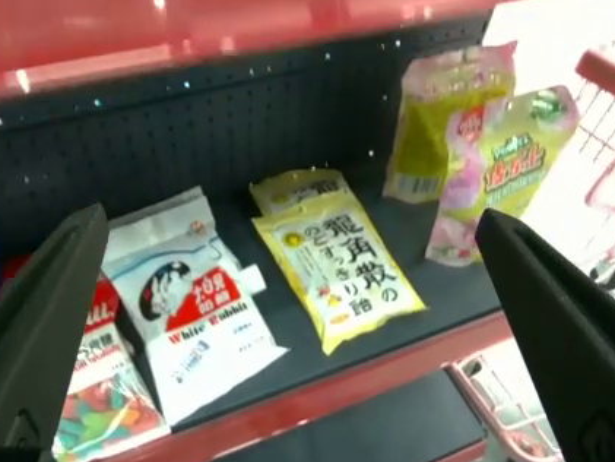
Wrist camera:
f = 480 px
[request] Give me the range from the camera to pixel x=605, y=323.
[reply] About 98 millimetres.
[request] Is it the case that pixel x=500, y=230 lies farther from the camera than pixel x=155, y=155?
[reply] Nope.
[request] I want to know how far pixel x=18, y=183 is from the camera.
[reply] About 492 millimetres.
